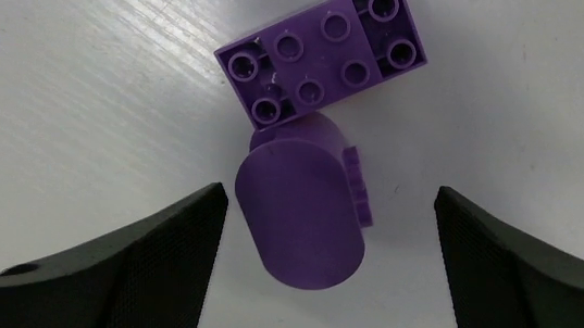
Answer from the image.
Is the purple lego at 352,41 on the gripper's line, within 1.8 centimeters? no
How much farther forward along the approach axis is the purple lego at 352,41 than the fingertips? 2.9 centimeters
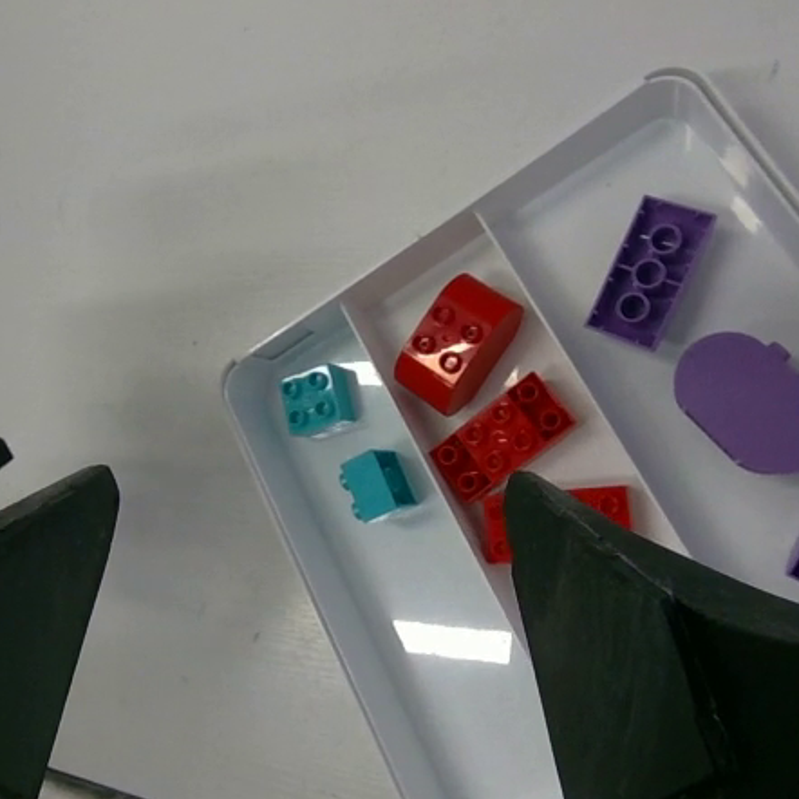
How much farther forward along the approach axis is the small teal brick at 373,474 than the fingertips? 11.1 centimeters
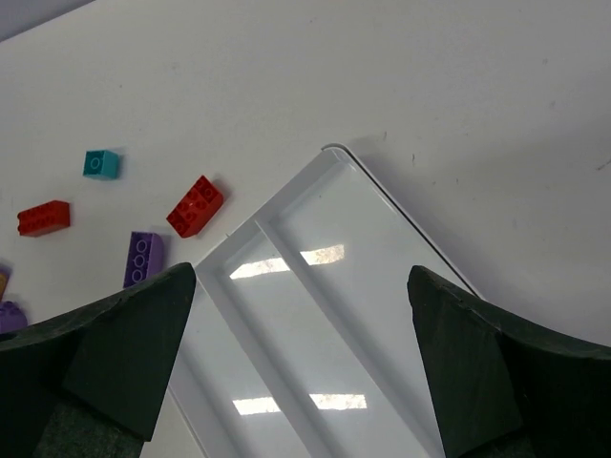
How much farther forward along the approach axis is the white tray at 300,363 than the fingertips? 4.3 centimeters
